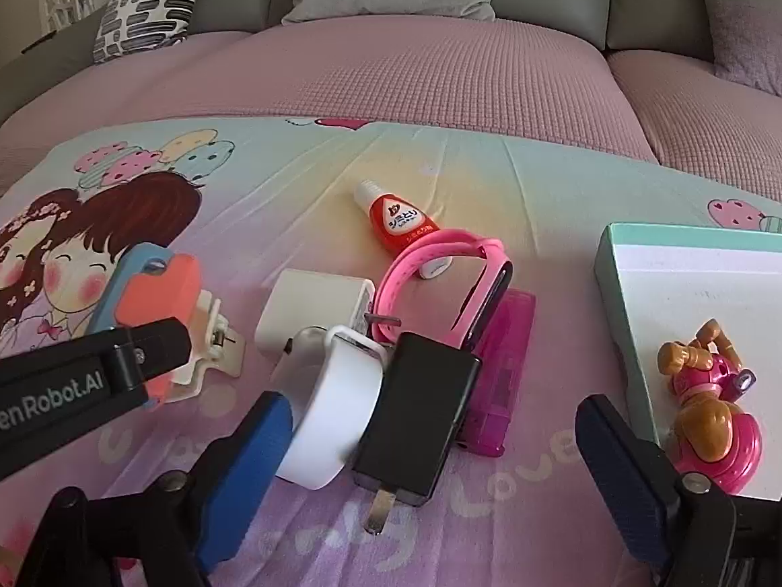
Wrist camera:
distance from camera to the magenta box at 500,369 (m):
0.165
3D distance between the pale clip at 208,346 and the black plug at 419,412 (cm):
10.3
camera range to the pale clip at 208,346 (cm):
16.3
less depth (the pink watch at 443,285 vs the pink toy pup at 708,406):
pink toy pup
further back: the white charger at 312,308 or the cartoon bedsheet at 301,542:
white charger
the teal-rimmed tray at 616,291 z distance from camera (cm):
16.8
